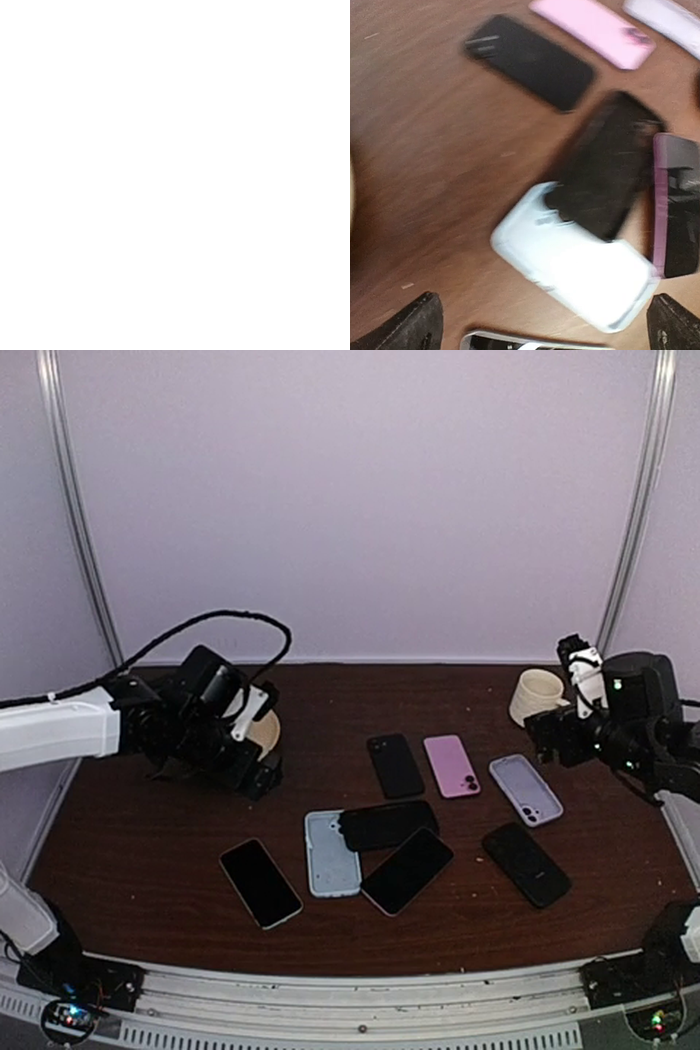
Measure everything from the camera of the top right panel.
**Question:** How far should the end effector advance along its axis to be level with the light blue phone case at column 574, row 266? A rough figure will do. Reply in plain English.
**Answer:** Close to 11 centimeters.

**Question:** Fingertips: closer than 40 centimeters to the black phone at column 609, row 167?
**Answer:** yes

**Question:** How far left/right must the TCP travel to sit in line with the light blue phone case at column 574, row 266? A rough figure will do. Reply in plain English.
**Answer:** Roughly 3 centimeters right.

